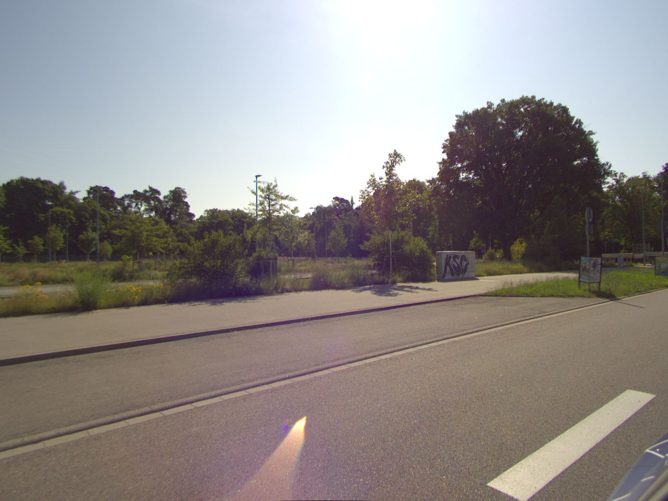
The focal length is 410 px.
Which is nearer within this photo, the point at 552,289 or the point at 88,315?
the point at 88,315

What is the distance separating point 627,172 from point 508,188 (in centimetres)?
3605

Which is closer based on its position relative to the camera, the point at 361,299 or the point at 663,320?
the point at 663,320

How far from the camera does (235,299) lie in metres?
12.5

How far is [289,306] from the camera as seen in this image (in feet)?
35.5

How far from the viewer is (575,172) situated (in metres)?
47.1

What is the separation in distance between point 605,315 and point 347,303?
6.27 meters

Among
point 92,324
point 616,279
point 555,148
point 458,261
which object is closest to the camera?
point 92,324

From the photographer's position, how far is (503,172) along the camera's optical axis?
52.0m

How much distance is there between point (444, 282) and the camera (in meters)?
19.0

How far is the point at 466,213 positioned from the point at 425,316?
50.6 metres

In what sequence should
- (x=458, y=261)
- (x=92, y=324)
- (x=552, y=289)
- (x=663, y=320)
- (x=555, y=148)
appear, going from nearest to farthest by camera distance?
(x=92, y=324) < (x=663, y=320) < (x=552, y=289) < (x=458, y=261) < (x=555, y=148)

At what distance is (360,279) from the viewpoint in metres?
17.6

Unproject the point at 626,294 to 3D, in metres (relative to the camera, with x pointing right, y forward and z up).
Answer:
(10.02, 14.43, -1.44)

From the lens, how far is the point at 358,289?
15550 mm

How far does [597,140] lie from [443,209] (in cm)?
2141

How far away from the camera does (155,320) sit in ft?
28.2

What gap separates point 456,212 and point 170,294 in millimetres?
40523

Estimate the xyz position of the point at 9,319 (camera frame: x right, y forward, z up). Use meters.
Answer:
(-7.23, 9.11, -1.47)

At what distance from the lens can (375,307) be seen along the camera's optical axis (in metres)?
10.6

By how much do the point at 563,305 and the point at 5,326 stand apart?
13.3 m

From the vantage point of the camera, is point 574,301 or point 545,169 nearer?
point 574,301

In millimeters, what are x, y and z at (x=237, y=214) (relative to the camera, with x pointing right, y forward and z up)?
(-3876, 16571, 1380)
